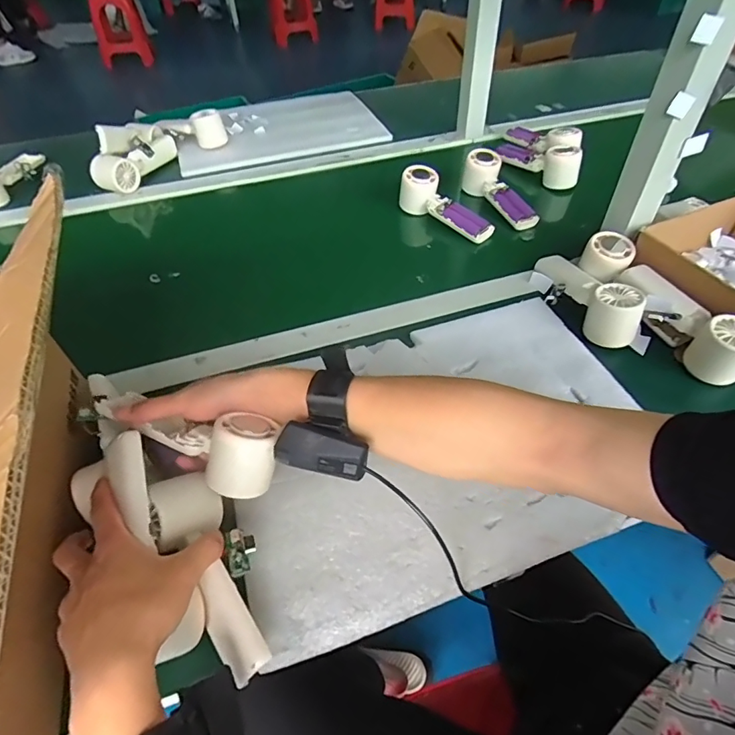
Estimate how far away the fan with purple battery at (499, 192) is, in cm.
75.9
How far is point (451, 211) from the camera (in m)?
0.713
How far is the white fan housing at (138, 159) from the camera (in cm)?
84.1
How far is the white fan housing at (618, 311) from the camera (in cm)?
54.0
